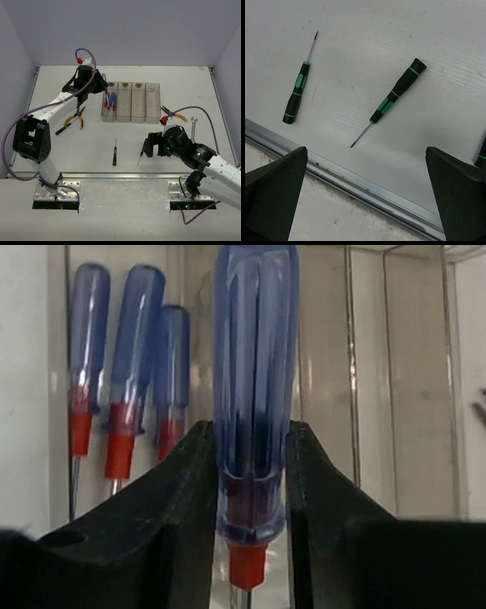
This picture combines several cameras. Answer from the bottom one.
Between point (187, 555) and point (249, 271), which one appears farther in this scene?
point (249, 271)

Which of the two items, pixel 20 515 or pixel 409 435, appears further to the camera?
pixel 409 435

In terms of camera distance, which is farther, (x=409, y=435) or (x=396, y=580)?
(x=409, y=435)

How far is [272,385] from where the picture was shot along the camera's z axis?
0.439 ft

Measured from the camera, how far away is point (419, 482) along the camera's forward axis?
1.332 ft

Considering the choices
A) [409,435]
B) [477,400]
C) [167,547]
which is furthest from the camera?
[477,400]

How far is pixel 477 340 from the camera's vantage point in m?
0.43

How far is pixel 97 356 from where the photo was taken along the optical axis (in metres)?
0.28

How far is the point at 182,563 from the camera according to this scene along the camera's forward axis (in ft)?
0.31

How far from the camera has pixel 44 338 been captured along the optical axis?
29.2 centimetres

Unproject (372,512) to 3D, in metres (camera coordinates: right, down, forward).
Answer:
(0.020, 0.013, 0.087)

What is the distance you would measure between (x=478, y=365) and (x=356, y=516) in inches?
15.48

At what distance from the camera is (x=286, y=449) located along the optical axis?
130 millimetres

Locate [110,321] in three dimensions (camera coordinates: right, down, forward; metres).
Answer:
(-0.073, -0.058, 0.304)

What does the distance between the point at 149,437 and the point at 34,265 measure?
11.1 centimetres

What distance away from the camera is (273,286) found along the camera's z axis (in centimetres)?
12.5

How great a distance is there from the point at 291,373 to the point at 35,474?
0.644 feet

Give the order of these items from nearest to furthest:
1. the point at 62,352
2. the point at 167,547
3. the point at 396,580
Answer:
the point at 396,580, the point at 167,547, the point at 62,352

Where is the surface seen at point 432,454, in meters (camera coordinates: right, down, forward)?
(0.144, 0.020, 0.412)

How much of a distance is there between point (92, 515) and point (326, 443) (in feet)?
0.95

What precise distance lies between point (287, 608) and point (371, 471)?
0.11 meters

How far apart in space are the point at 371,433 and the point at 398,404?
3.4cm

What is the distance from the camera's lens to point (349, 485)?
99 mm
